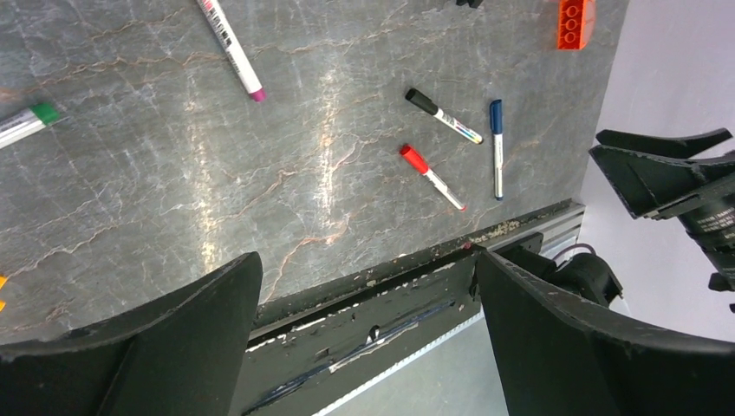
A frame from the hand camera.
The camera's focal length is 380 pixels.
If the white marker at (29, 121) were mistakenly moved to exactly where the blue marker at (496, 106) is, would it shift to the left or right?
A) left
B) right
B
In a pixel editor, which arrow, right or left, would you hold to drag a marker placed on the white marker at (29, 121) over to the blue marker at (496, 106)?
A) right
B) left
A
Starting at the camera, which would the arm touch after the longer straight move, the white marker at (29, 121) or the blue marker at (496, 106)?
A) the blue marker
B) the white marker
A
